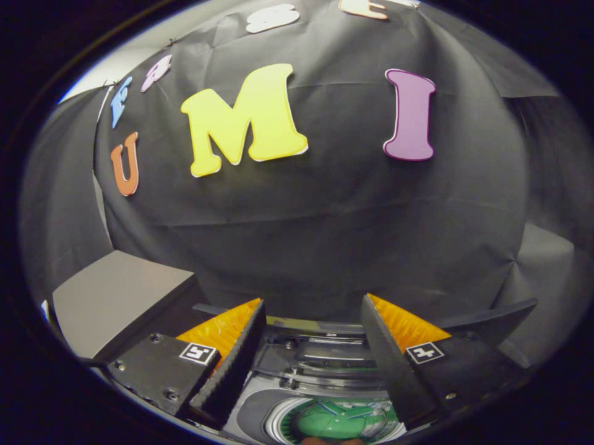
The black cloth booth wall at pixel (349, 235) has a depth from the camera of 53.0 centimeters.
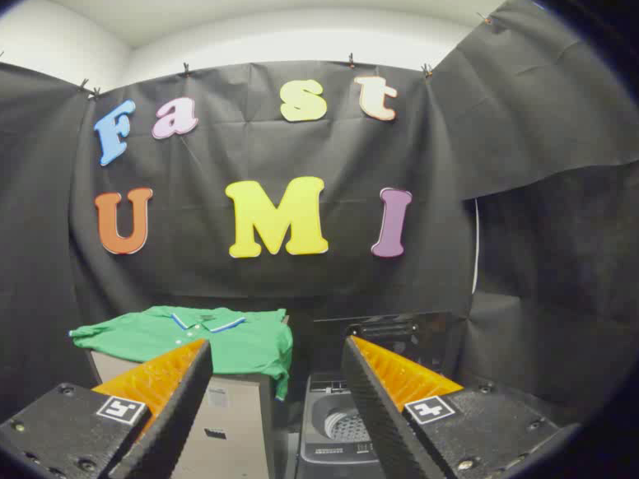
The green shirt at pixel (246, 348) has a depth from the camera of 41.0 centimeters.
